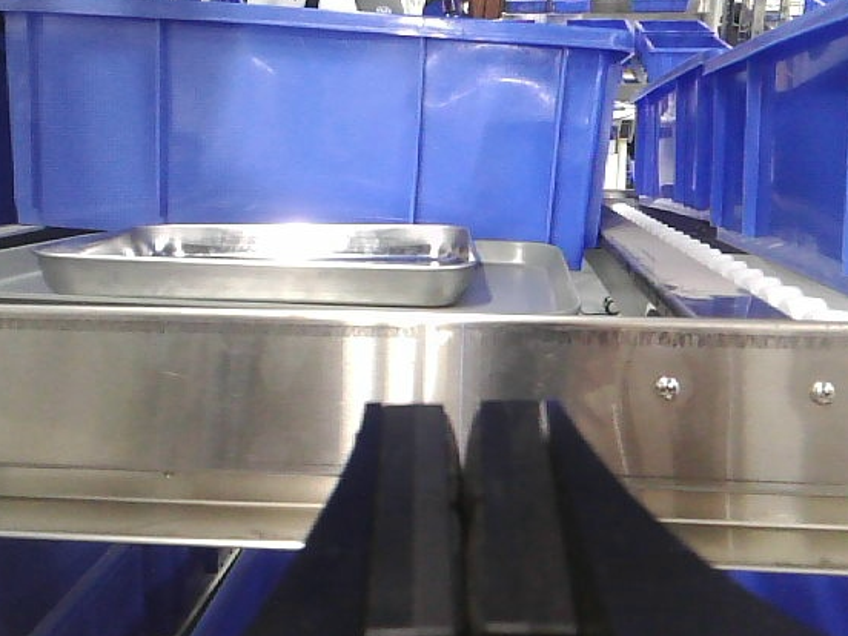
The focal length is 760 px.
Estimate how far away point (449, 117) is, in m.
0.555
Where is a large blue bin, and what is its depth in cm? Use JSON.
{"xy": [298, 117], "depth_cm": 55.4}
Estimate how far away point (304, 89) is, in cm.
55.0
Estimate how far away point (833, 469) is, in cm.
28.2
